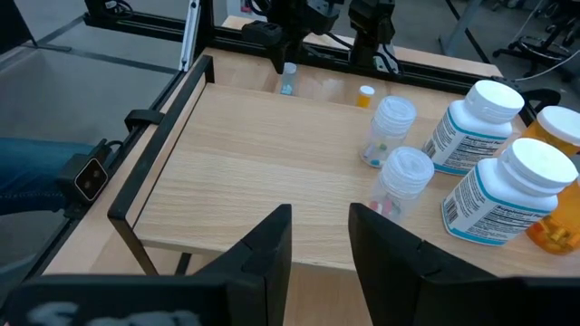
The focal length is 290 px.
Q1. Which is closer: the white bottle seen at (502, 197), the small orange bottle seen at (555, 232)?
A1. The white bottle.

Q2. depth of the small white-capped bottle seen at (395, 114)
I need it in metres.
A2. About 0.239m.

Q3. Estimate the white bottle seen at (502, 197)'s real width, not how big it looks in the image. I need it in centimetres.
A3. About 5.4cm.

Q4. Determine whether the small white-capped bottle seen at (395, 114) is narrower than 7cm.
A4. Yep.

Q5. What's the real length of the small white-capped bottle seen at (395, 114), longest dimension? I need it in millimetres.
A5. About 66mm.

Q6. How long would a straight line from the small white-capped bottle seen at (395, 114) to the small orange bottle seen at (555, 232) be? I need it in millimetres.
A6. About 158mm.

